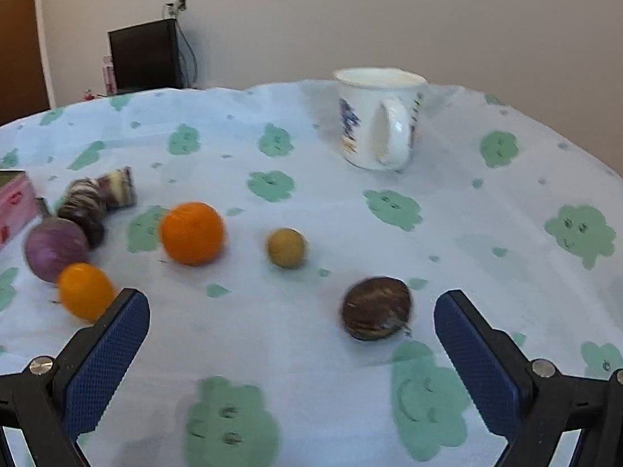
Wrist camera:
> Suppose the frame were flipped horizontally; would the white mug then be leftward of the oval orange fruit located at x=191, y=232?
yes
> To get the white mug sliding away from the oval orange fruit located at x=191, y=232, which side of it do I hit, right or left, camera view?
left
